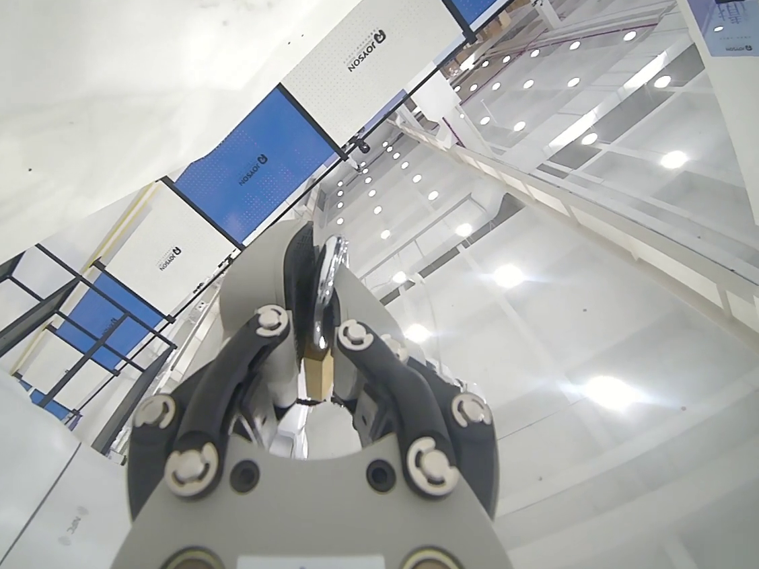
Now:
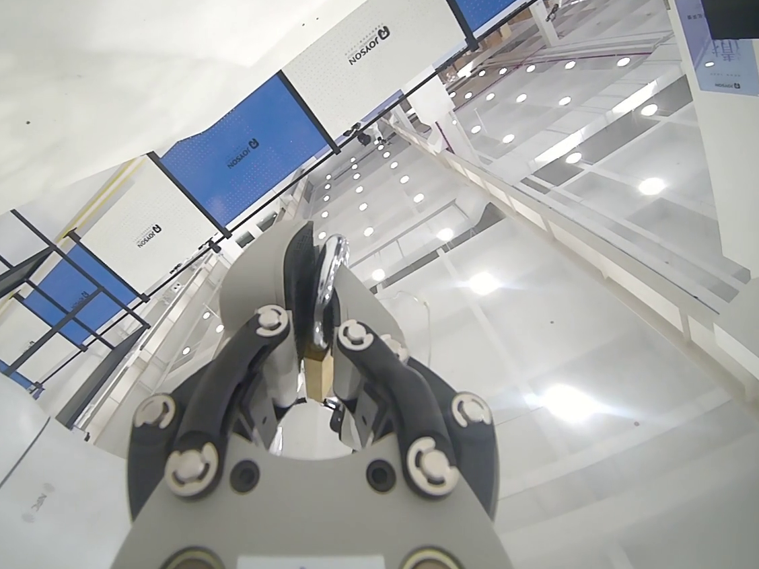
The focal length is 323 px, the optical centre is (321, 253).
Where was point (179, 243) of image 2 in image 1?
[199, 262]
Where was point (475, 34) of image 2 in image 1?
[472, 27]
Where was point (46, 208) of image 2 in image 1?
[71, 240]
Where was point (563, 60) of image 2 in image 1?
[567, 41]
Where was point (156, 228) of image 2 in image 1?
[176, 250]
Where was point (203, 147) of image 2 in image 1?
[214, 168]
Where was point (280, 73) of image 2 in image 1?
[280, 86]
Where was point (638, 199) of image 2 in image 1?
[661, 174]
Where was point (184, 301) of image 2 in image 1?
[210, 319]
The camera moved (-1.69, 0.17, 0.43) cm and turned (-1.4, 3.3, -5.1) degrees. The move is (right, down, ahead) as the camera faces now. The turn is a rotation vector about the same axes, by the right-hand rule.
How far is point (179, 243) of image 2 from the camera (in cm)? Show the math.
In image 1: (199, 262)
Lens distortion: small
Without the rotation = (199, 262) rotated by (1.4, -3.3, 5.1) degrees = (177, 242)
Disparity in x = 177 - 179 = -2 px, too small to triangulate
Estimated depth ≈ 364.0 cm
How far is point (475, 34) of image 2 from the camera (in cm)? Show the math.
In image 1: (472, 27)
Lens distortion: too large to triangulate
Estimated depth ≈ 248.5 cm
